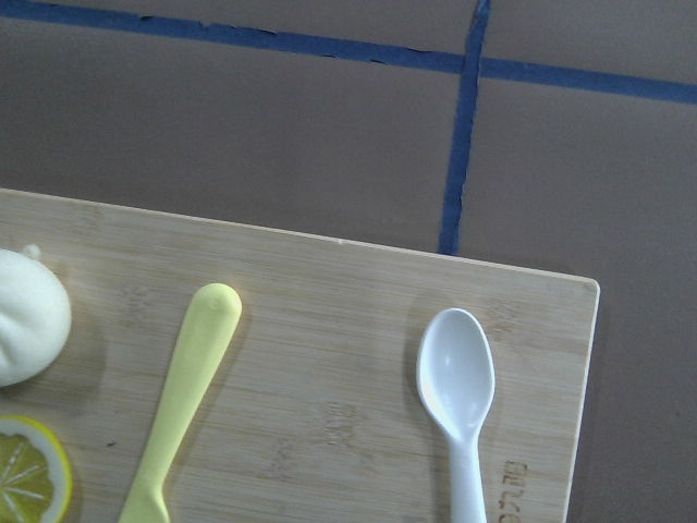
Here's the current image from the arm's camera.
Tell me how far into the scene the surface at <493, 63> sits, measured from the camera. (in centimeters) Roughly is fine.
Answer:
Looks like 25 cm.
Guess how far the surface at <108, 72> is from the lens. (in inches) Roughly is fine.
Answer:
Approximately 10 in.
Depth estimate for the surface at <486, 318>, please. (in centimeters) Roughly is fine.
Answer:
I'd estimate 23 cm.
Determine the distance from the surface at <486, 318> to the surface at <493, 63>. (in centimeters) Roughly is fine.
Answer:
~13 cm
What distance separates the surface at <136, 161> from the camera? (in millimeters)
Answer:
Maybe 248 mm.
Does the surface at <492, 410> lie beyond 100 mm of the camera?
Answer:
yes
